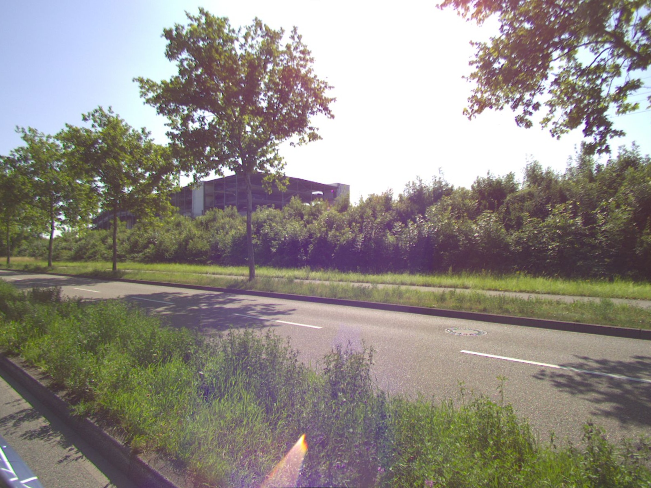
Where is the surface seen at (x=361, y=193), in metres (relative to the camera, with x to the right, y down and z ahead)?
(2.74, -3.82, 31.61)

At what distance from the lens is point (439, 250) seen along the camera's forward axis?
78.5ft

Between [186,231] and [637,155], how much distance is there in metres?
38.7

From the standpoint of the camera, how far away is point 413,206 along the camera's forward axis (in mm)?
29605

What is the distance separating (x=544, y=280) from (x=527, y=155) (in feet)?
43.5

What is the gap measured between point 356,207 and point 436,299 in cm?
1982

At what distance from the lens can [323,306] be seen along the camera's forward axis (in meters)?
11.1

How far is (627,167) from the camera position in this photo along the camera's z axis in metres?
22.2

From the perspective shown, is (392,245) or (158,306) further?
(392,245)

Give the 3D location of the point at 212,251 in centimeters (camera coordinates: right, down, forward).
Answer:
(-1085, 68, 3871)

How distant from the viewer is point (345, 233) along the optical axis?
29.8 meters

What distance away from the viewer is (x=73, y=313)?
7.23 metres

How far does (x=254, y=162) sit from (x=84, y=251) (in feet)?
185

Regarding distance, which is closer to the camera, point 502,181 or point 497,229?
point 497,229

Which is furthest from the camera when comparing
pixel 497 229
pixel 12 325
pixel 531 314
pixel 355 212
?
pixel 355 212

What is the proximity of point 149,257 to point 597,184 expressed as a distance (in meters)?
41.7

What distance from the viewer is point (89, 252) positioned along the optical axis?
58793 millimetres

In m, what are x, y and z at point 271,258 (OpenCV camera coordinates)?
(-4.52, 1.15, 33.83)

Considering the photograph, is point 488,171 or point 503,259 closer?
point 503,259

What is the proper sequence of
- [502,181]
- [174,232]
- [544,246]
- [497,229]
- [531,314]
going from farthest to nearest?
[174,232], [502,181], [497,229], [544,246], [531,314]

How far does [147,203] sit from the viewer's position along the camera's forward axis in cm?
2849

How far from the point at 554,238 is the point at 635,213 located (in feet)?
11.2

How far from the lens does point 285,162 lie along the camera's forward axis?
2063 cm
